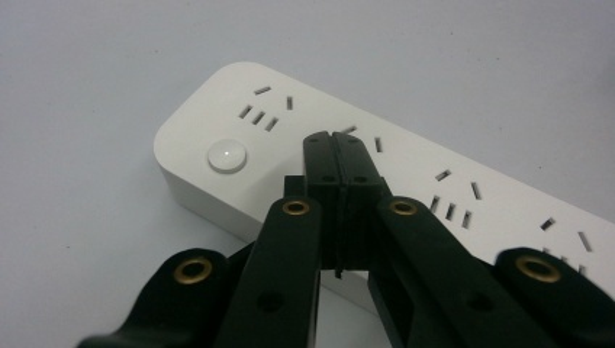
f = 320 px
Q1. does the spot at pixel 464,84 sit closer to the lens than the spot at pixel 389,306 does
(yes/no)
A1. No.

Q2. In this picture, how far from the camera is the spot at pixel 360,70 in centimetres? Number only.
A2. 20.0

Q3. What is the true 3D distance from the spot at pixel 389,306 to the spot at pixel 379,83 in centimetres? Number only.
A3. 15.2

